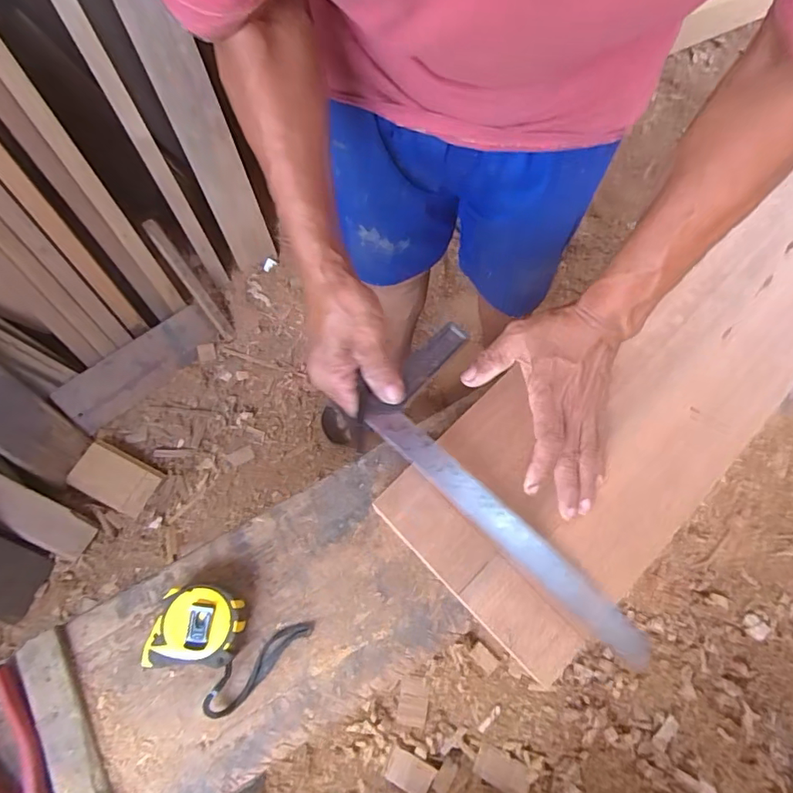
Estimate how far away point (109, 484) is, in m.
1.03
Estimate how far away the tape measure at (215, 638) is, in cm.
41.4
